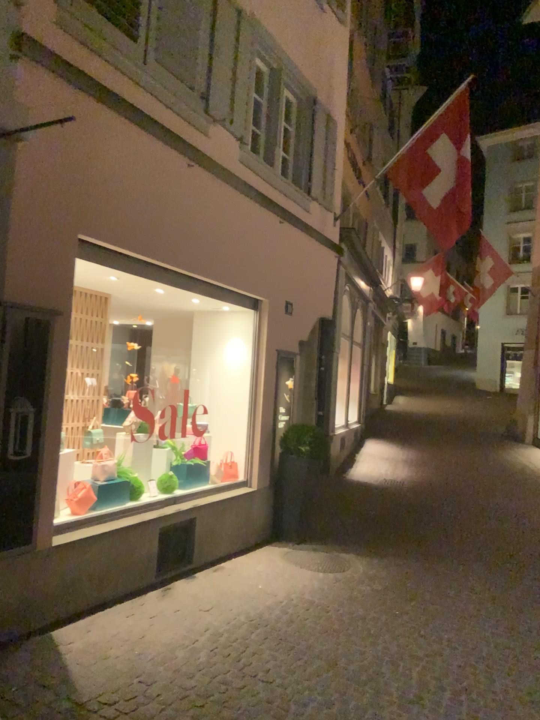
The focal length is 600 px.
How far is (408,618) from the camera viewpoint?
15.9 feet

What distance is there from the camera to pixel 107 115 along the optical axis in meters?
4.43

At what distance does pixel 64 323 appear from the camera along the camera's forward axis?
13.2 feet

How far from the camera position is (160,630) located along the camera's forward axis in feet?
13.6

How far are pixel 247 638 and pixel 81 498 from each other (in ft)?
5.44

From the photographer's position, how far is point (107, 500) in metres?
4.96

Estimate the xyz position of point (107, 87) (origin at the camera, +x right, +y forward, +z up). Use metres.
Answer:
(-1.19, 4.39, 1.94)

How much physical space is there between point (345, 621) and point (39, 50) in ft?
15.0

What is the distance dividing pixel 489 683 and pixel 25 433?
3.51 metres

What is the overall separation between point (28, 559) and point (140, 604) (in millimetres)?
1086

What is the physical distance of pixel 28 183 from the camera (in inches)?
148

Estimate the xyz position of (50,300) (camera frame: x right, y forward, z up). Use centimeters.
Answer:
(-143, 393, 34)

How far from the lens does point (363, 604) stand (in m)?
4.99

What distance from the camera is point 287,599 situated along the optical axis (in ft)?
16.2

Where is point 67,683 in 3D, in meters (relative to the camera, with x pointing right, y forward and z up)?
(-1.10, 3.29, -1.81)

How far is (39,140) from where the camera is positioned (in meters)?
3.87

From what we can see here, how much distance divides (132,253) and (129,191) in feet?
1.56
